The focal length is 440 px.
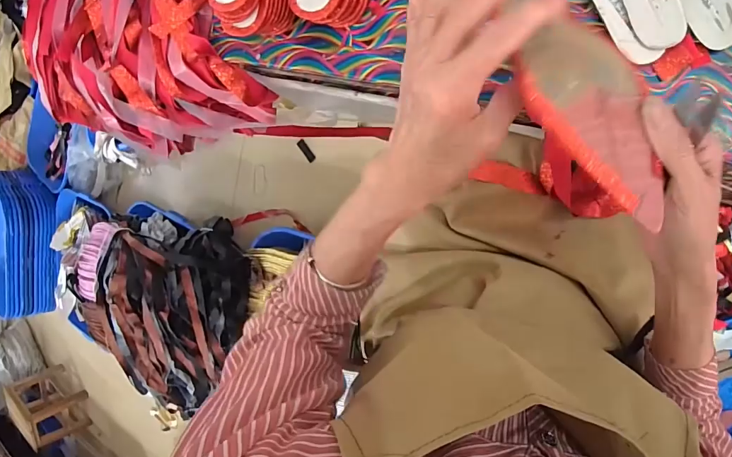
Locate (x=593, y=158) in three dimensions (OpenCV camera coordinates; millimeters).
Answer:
(124, -37, 212)

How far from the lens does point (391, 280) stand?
0.513 metres

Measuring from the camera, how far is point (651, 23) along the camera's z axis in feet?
0.970

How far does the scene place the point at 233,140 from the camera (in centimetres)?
133.1

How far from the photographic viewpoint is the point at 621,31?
1.020 feet

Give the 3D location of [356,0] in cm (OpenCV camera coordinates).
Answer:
(-1.5, -22.5, 39.1)

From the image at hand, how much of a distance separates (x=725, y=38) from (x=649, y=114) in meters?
0.205

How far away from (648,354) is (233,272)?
0.930m

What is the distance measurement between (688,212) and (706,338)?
13.4 centimetres

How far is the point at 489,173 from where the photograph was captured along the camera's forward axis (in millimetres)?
452

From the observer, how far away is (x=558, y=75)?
0.705 feet

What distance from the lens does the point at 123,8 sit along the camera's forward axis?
1.459 ft

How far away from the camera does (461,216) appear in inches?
18.53

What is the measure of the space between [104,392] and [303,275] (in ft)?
7.534

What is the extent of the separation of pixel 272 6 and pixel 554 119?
31.0 cm

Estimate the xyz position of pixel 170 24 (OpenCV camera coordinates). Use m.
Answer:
(-0.253, -0.246, 0.463)

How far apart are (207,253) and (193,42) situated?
75.5 centimetres

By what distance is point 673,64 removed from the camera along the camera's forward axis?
304 mm
